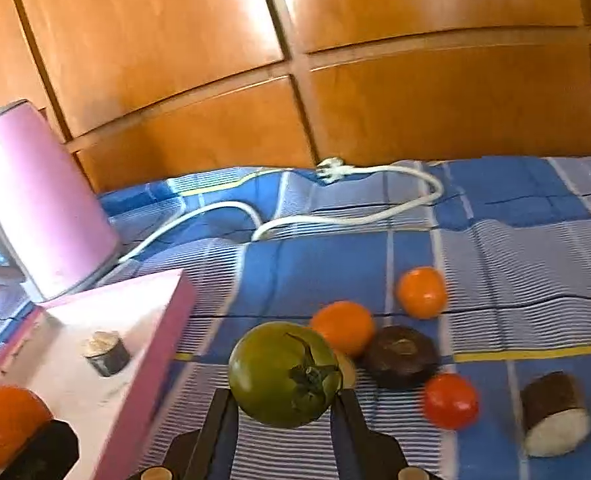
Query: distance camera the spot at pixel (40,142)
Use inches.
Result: The distance from the camera to the spot at pixel (40,142) is 15.4 inches.
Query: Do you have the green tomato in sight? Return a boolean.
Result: True
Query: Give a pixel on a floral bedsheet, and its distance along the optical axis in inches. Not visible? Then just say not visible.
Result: not visible
